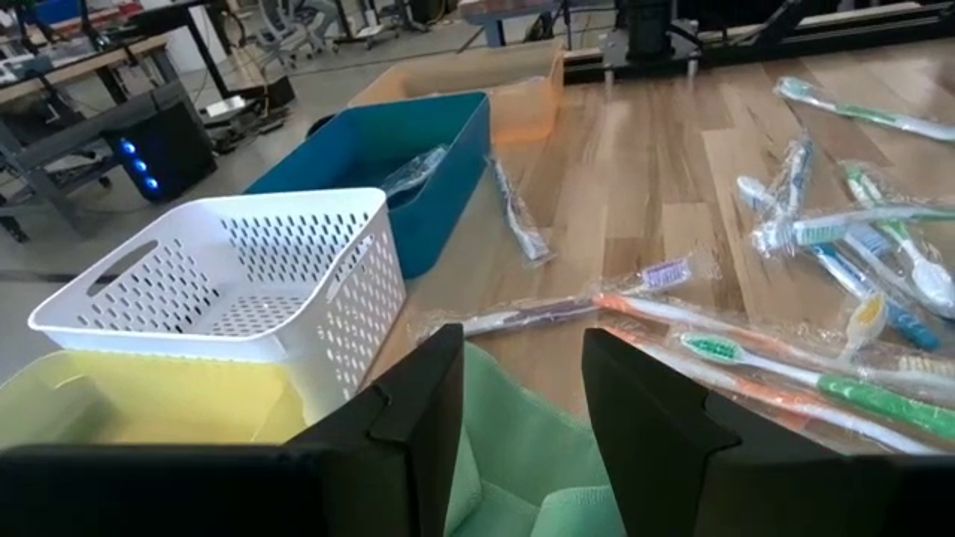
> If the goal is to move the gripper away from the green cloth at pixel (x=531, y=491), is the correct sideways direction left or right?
left
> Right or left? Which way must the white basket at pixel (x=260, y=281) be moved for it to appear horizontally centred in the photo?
right
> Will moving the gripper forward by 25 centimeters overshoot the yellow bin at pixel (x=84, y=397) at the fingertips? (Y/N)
Y
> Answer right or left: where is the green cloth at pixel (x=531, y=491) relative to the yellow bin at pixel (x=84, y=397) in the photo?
right
